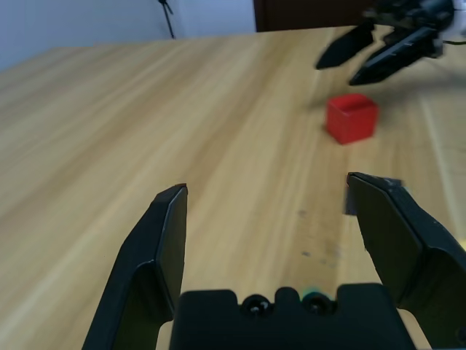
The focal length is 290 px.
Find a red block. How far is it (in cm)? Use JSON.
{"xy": [352, 113], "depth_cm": 29.4}
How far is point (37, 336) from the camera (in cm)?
19.4
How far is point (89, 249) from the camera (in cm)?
24.8
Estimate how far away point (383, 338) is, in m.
0.05
